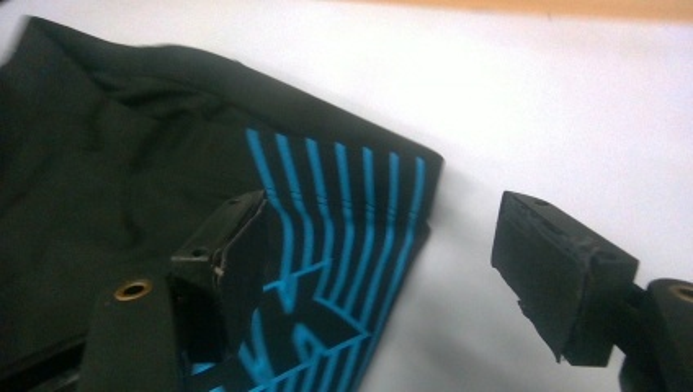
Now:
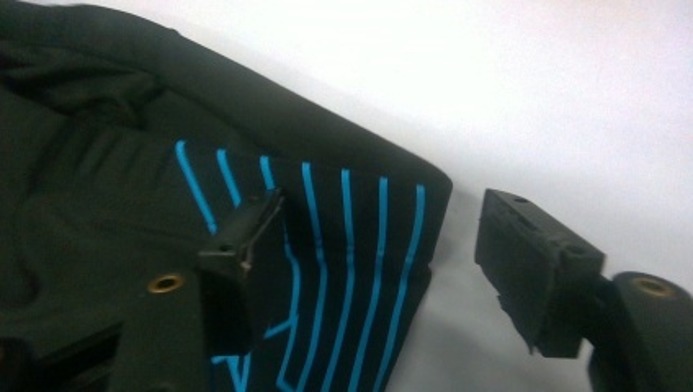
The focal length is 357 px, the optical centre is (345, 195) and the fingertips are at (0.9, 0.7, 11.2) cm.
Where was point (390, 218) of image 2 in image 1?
[399, 185]
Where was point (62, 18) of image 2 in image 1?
[152, 55]
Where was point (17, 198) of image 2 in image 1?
[124, 175]
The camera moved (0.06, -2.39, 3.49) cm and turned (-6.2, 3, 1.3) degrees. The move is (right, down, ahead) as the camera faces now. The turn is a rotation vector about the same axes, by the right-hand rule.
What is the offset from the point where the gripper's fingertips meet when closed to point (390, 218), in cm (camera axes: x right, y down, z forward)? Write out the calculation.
In image 1: (399, 185)
Lens distortion: small
Corrected for the turn = (399, 185) rotated by (6.2, -3, -1.3) degrees = (380, 145)
Parallax in y = 145 - 218 = -73 px
Pixels from centre = 145 - 195 = -50 px
Depth = (focal length · move down - pixels from centre · move ahead) / parallax = (357 · (-2.39) - (-50) · 3.49) / (-73) = (-853.23 - (-174.5)) / (-73) = -678.73 / (-73) = 9.3 cm
Right of the camera = (x - centre x) · depth / focal length = (390 - 345) · 9.3 / 357 = 1.2 cm
Down from the camera = (y - centre y) · depth / focal length = (218 - 195) · 9.3 / 357 = 0.6 cm
From the fingertips = (right, down, depth) - fingertips = (1.2, 0.6, 9.3) - (0.9, 0.7, 11.2) = (0.3, -0.1, -1.9) cm
If I closed now, would that point be between the fingertips? yes
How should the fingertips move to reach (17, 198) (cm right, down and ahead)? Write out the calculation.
In image 1: (124, 175)
Lens distortion: small
Corrected for the turn = (124, 175) rotated by (6.2, -3, -1.3) degrees = (94, 140)
Parallax in x = 94 - 17 = 77 px
Pixels from centre = 94 - 345 = -251 px
Depth = (focal length · move right - pixels from centre · move ahead) / parallax = (357 · 0.06 - (-251) · 3.49) / 77 = (21.42 - (-875.99)) / 77 = 897.41 / 77 = 11.7 cm
Right of the camera = (x - centre x) · depth / focal length = (17 - 345) · 11.7 / 357 = -10.7 cm
Down from the camera = (y - centre y) · depth / focal length = (198 - 195) · 11.7 / 357 = 0.1 cm
From the fingertips = (right, down, depth) - fingertips = (-10.7, 0.1, 11.7) - (0.9, 0.7, 11.2) = (-11.6, -0.6, 0.5) cm
If I closed now, would that point be between the fingertips? no
